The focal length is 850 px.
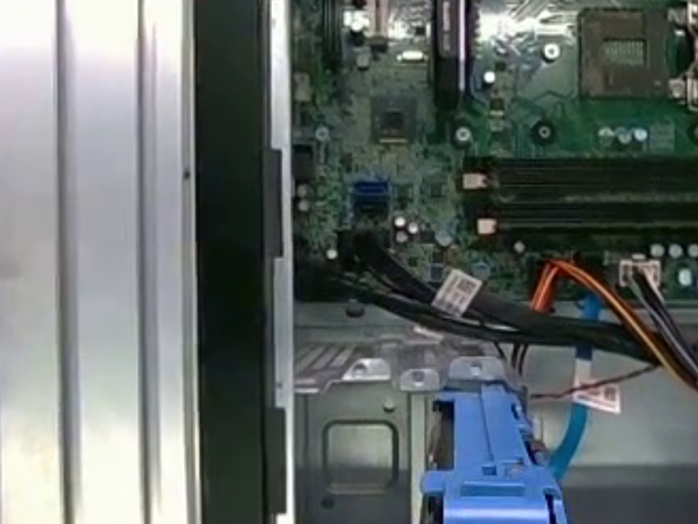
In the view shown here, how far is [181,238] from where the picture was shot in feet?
1.40

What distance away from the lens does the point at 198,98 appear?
0.25m

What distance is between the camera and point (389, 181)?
398 millimetres

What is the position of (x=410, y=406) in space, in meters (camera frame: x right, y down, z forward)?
(0.031, 0.071, 0.414)

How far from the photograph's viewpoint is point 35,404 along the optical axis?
1.419ft

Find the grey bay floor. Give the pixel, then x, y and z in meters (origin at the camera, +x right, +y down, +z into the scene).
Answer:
(365, 450), at (0.009, 0.093, 0.415)

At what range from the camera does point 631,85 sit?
388 mm

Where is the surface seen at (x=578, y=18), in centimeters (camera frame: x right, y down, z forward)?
(10.9, -11.6, 39.3)

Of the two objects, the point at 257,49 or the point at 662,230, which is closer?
the point at 257,49

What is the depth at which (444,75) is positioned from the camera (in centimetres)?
33.2

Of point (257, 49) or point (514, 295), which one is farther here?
point (514, 295)

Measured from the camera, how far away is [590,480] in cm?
41.0

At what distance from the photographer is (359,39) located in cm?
39.9

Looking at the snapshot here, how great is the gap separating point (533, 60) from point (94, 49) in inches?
8.44

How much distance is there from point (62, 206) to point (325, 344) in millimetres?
150

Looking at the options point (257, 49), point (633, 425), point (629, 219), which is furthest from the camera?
point (633, 425)

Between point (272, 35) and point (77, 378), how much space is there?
245mm

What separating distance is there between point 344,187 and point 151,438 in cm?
15.9
